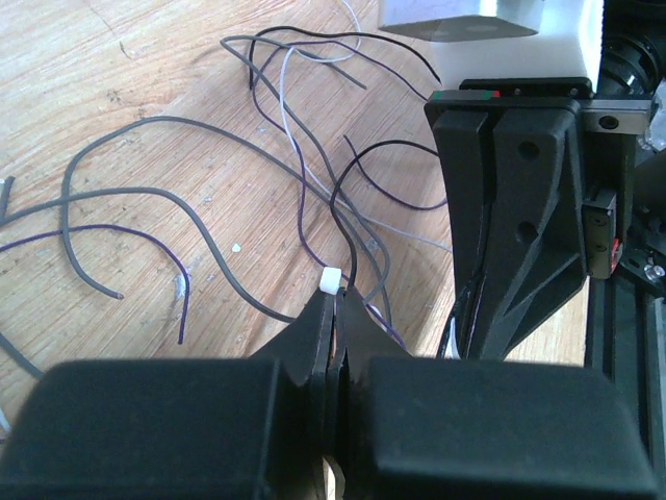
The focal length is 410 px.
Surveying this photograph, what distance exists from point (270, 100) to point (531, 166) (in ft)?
0.669

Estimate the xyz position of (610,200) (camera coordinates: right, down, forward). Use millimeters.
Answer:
(110, -20, 160)

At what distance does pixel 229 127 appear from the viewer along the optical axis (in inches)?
10.53

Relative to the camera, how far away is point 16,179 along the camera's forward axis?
0.205 metres

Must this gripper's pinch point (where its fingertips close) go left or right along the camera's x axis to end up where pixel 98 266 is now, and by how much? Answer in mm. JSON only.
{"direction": "left", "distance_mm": 110}

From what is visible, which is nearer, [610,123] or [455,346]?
[610,123]

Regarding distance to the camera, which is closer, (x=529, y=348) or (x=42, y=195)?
(x=42, y=195)

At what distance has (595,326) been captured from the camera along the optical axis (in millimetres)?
297

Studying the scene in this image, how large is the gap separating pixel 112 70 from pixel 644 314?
42.7cm

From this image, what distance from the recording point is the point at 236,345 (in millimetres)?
204

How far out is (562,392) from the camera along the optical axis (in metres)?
0.032

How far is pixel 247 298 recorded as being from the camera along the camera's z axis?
0.711 feet

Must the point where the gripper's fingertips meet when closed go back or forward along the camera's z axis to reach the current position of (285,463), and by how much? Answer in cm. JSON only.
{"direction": "back", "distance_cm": 10.2}

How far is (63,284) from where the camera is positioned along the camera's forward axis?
190 millimetres

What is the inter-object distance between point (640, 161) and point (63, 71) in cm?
50.0

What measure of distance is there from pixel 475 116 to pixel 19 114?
0.239 m

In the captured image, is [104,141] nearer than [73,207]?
No

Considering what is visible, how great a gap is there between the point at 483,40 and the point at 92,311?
20.3 centimetres

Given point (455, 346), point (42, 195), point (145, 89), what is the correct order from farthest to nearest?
1. point (145, 89)
2. point (42, 195)
3. point (455, 346)

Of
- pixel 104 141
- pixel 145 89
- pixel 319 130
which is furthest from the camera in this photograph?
pixel 319 130

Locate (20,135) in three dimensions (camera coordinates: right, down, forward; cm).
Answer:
(-16.9, -6.2, 21.7)

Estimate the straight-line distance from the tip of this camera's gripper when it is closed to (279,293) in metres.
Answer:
0.080

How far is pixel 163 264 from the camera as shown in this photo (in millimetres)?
211

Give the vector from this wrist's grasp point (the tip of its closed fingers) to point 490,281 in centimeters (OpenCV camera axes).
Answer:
(7.2, -0.5, 2.0)

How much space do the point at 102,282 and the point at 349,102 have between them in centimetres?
21.9

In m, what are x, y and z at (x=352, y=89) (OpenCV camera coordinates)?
(0.015, -0.131, 0.329)

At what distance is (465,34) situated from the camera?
140mm
